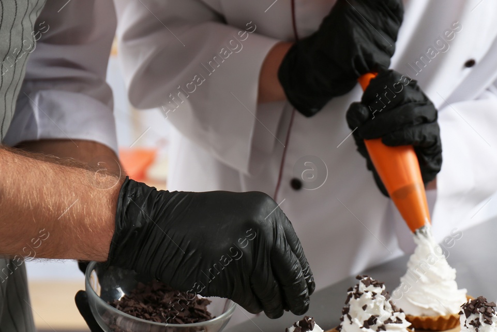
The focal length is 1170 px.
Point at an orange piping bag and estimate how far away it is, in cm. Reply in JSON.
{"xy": [399, 175], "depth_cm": 111.3}
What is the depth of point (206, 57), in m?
1.259
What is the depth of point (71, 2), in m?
1.184
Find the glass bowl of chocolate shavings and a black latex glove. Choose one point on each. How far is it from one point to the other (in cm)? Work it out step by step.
Glass bowl of chocolate shavings: at (152, 311), depth ≈ 95.6 cm
Black latex glove: at (213, 246), depth ≈ 90.4 cm
Difference in the image plane ≈ 7.8 cm
Depth difference = 95.6 - 90.4 = 5.2 cm
Straight-line distance = √(difference in the image plane² + depth difference²) = √(7.8² + 5.2²) = 9.4 cm
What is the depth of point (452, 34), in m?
1.255
